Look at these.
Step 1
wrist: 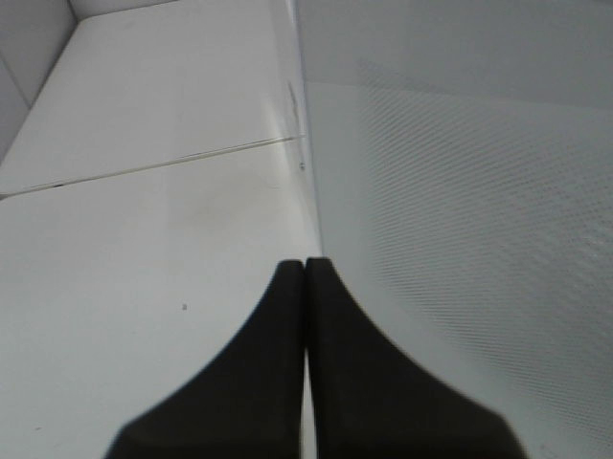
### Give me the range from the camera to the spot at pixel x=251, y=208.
478 mm

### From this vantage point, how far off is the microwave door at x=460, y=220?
198 mm

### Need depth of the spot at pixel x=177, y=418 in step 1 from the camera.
59 mm

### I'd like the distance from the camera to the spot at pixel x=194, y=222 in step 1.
472 mm

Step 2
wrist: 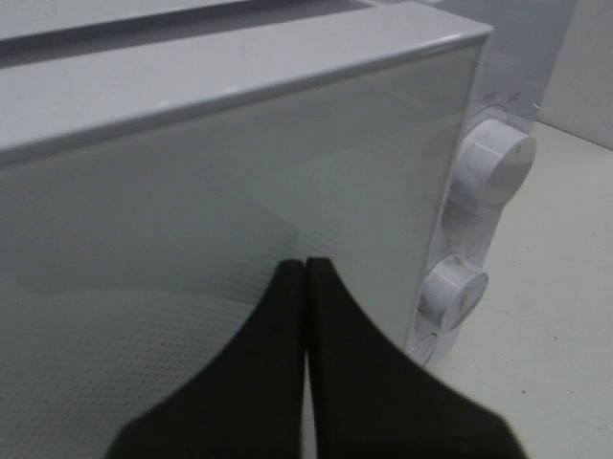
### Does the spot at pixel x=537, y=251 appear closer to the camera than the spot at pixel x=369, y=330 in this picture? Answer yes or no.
No

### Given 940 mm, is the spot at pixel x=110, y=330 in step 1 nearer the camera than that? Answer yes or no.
Yes

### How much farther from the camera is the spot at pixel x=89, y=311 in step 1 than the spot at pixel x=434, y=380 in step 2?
329 mm

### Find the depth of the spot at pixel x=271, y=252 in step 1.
426 mm

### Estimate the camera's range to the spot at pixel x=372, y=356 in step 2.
76 mm

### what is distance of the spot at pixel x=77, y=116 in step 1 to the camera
668 mm

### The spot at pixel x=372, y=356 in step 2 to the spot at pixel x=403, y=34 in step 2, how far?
83 mm

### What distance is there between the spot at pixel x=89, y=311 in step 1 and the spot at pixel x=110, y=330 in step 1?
33 mm

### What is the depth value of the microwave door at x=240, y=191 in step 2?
103 mm

